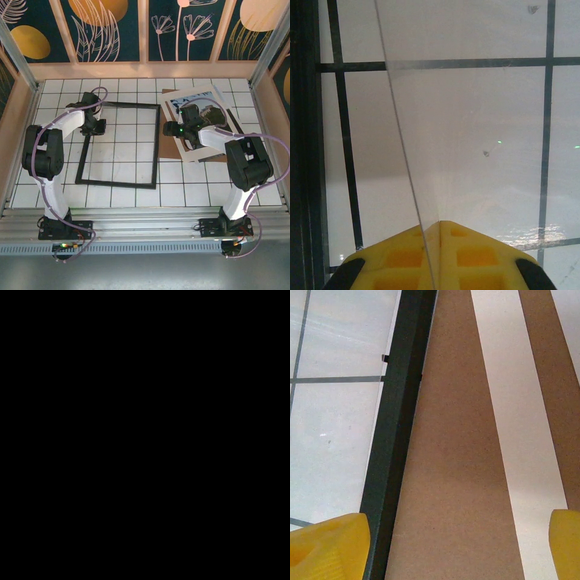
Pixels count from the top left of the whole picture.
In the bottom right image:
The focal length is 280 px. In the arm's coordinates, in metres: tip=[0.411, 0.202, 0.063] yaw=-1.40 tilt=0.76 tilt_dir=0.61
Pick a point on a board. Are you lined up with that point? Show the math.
Board: at (452, 429)
Spot straight below the gripper: (493, 512)
Gap right in the picture ~ -0.020 m
Gap up in the picture ~ 0.043 m
Picture right, in the arm's axes = (cos(yaw), sin(yaw)) = (cos(-1.40), sin(-1.40)) = (0.170, -0.985)
Picture up, in the arm's axes = (-sin(yaw), cos(yaw)) = (0.985, 0.170)
Move = gap right * picture right + gap up * picture up = -0.020 * (0.170, -0.985) + 0.043 * (0.985, 0.170) = (0.039, 0.027) m
Goal = tip + move = (0.411, 0.202) + (0.039, 0.027) = (0.450, 0.229) m
Distance to move = sqrt(0.039**2 + 0.027**2) = 0.047 m
Lined up (within 0.02 m)? 0.047 >= 0.02, so no
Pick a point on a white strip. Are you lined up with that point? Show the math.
White strip: at (514, 408)
Spot straight below the gripper: (493, 512)
Gap right in the picture ~ 0.014 m
Gap up in the picture ~ 0.050 m
Picture right, in the arm's axes = (cos(yaw), sin(yaw)) = (cos(-1.40), sin(-1.40)) = (0.170, -0.985)
Picture up, in the arm's axes = (-sin(yaw), cos(yaw)) = (0.985, 0.170)
Move = gap right * picture right + gap up * picture up = 0.014 * (0.170, -0.985) + 0.050 * (0.985, 0.170) = (0.052, -0.005) m
Goal = tip + move = (0.411, 0.202) + (0.052, -0.005) = (0.463, 0.197) m
Distance to move = sqrt(0.052**2 + (-0.005)**2) = 0.052 m
Lined up (within 0.02 m)? 0.052 >= 0.02, so no
